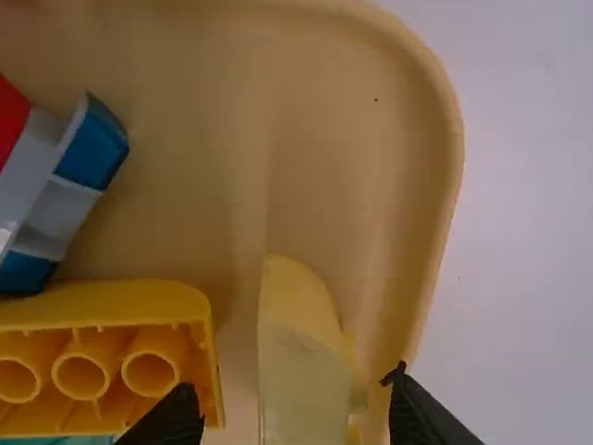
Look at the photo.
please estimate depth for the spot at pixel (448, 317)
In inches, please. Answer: 4.9 in
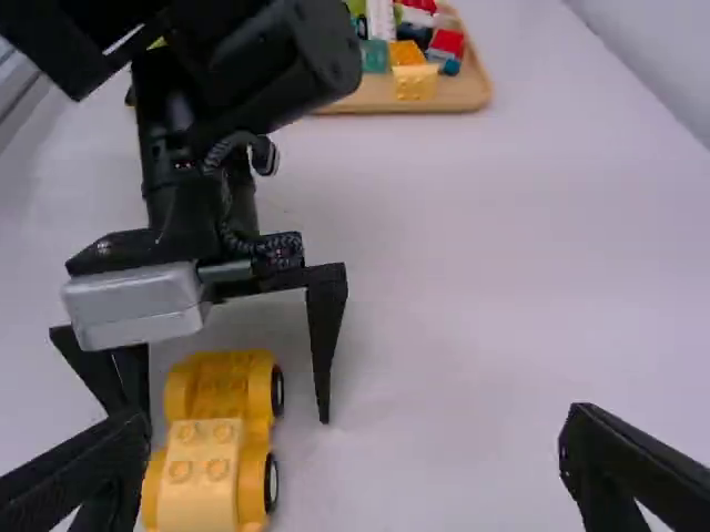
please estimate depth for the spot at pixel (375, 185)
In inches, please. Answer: 14.7 in
